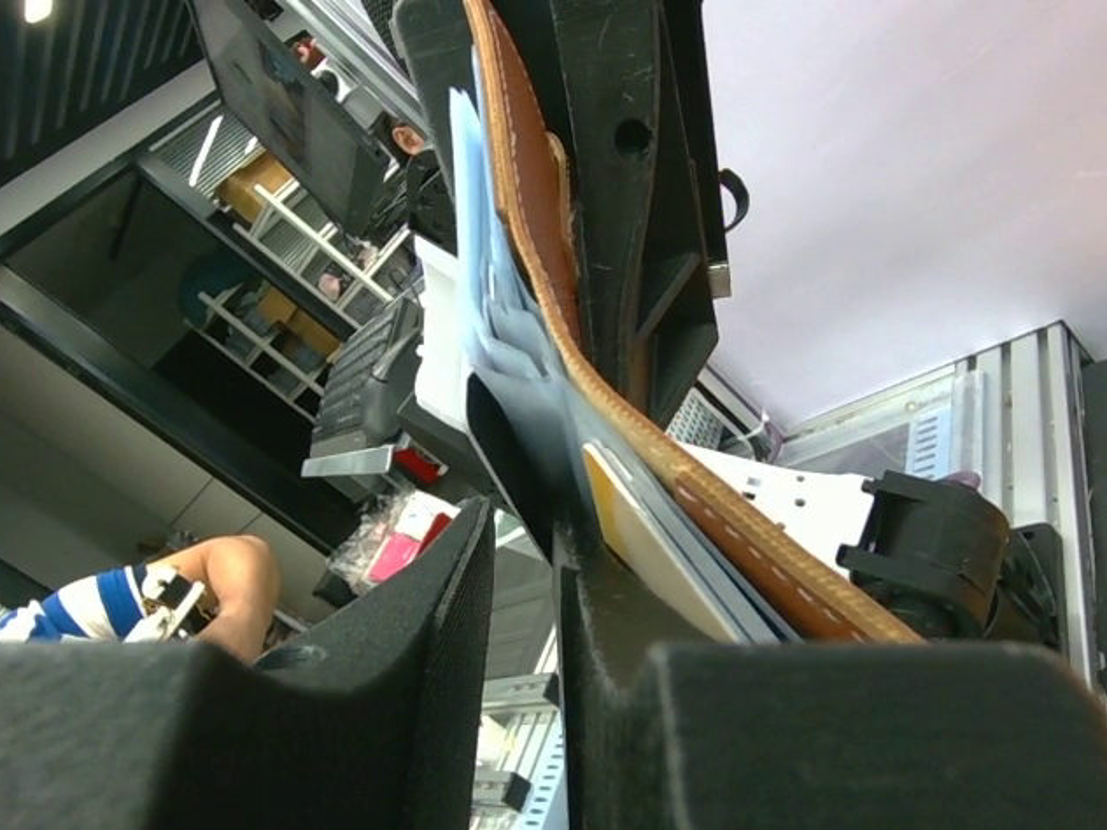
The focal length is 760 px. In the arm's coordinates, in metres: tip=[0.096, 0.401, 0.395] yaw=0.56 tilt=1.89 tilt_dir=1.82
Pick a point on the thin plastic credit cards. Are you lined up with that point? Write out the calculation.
Thin plastic credit cards: at (659, 547)
Spot straight below the gripper: below the picture
Offset right in the picture ≈ 0.031 m
Offset up in the picture ≈ -0.045 m, after correcting for the viewing angle (in raw pixels, the point is above the landing spot)
Picture right, in the arm's axes = (cos(yaw), sin(yaw)) = (cos(0.56), sin(0.56)) = (0.847, 0.531)
Picture up, in the arm's axes = (-sin(yaw), cos(yaw)) = (-0.531, 0.847)
Move = offset right × picture right + offset up × picture up = 0.031 × (0.847, 0.531) + (-0.045) × (-0.531, 0.847) = (0.050, -0.022) m
New position = tip + move = (0.096, 0.401) + (0.050, -0.022) = (0.146, 0.379) m
Distance to move = √(0.050² + (-0.022)²) = 0.055 m
Lined up (within 0.02 m)? 0.055 ≥ 0.02, so no
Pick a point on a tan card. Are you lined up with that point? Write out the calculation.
Tan card: at (617, 508)
Spot straight below the gripper: below the picture
Offset right in the picture ≈ 0.027 m
Offset up in the picture ≈ -0.038 m, after correcting for the viewing angle (in raw pixels, the point is above the landing spot)
Picture right, in the arm's axes = (cos(yaw), sin(yaw)) = (cos(0.56), sin(0.56)) = (0.847, 0.531)
Picture up, in the arm's axes = (-sin(yaw), cos(yaw)) = (-0.531, 0.847)
Move = offset right × picture right + offset up × picture up = 0.027 × (0.847, 0.531) + (-0.038) × (-0.531, 0.847) = (0.043, -0.018) m
New position = tip + move = (0.096, 0.401) + (0.043, -0.018) = (0.139, 0.383) m
Distance to move = √(0.043² + (-0.018)²) = 0.047 m
Lined up (within 0.02 m)? 0.047 ≥ 0.02, so no
